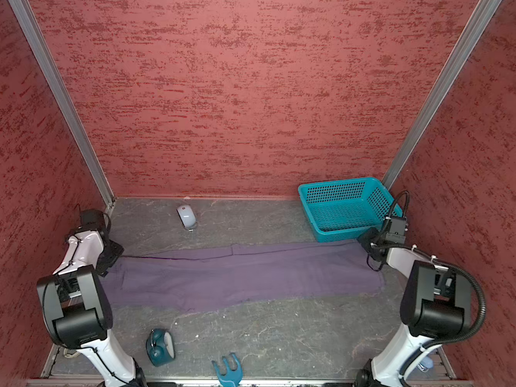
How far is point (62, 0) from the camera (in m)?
0.729
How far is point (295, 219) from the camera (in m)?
1.179
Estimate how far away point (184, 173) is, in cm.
117.3
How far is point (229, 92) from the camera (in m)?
0.899
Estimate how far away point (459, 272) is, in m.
0.521
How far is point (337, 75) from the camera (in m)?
0.860
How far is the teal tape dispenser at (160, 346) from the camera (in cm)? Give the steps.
Real size: about 9.9 cm
Opposite edges: (160, 328), (160, 365)
Size in the image = 365 - 328 = 37 px
Focal length: about 280 px
Distance from the camera = focal length * real size / size in the image = 280 * 9.9 / 37 = 74.9 cm
